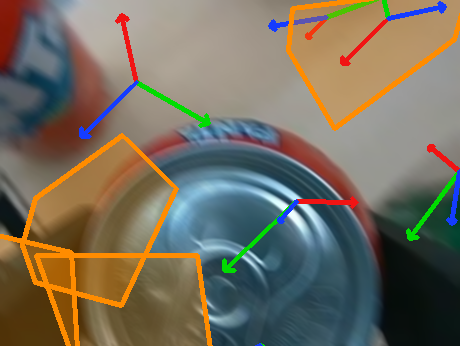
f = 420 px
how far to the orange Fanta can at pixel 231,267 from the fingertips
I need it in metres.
0.029 metres
